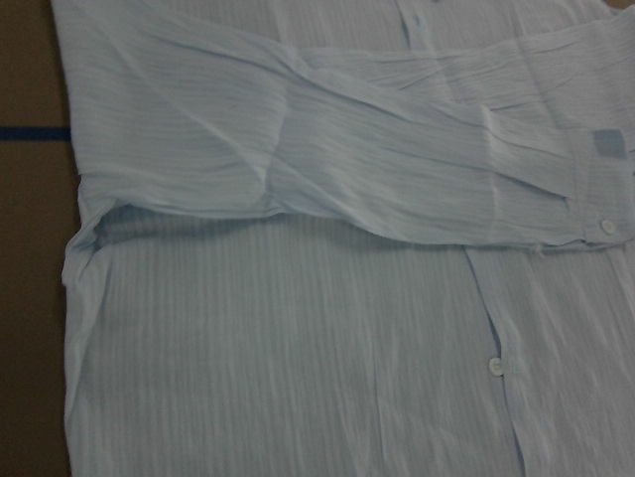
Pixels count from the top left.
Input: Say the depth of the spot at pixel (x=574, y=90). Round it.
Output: Roughly 17 inches.
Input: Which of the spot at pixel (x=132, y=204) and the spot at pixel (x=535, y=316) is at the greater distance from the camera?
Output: I'd go with the spot at pixel (x=535, y=316).
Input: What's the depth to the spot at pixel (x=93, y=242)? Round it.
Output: Close to 11 inches.
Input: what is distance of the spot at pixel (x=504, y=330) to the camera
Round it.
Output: Roughly 13 inches.
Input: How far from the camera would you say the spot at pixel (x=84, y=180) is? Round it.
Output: Somewhere near 11 inches.
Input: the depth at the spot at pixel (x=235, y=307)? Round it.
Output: It's roughly 11 inches from the lens.
